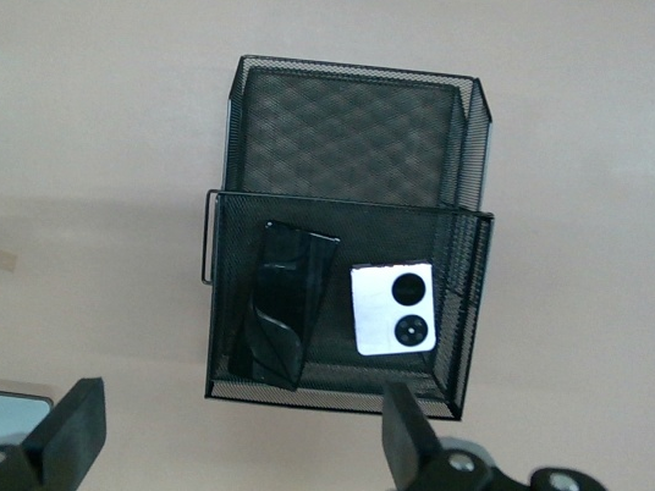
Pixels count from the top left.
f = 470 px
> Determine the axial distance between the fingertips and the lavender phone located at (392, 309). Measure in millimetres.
273 millimetres
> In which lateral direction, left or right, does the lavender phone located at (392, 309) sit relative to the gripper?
right
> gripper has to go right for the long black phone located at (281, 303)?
yes
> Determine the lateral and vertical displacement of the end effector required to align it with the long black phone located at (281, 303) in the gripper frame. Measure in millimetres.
right: 16 millimetres, down: 53 millimetres
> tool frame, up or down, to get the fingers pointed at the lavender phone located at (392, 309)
down
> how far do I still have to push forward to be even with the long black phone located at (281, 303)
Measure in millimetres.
280 millimetres
